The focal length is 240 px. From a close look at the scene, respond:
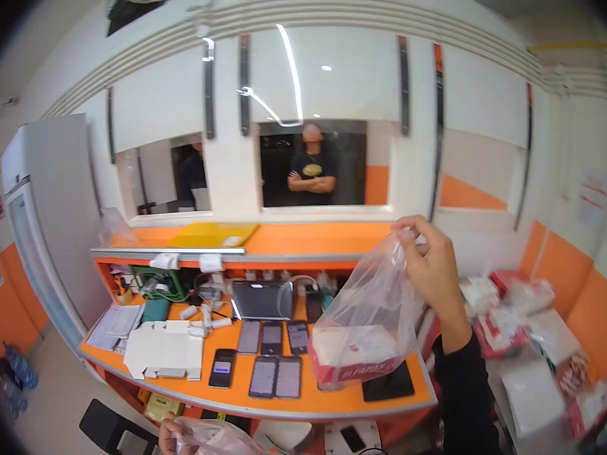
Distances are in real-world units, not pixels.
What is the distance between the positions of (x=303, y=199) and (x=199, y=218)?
1386 millimetres

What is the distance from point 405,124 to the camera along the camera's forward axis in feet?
2.767

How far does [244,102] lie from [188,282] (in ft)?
2.674

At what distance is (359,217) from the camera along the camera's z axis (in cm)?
94.3

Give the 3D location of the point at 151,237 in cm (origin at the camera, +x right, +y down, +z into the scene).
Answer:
(-64.6, 3.8, 84.5)

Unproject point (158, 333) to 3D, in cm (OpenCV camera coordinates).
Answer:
(-59.8, 42.3, 75.0)

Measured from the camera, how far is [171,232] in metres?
0.893

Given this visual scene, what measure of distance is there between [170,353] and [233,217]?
62.5 cm

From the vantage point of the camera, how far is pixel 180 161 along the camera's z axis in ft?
4.494

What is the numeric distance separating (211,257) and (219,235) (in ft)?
0.464

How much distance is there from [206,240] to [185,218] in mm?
281

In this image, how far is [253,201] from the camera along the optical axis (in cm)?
96.9

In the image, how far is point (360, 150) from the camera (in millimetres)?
2456

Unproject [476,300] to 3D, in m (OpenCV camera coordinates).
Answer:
(0.666, 0.277, 0.690)

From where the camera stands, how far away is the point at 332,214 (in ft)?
3.155

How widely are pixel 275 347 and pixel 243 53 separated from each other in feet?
3.812

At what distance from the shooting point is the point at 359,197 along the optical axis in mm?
2640

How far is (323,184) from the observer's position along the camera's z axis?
1947mm
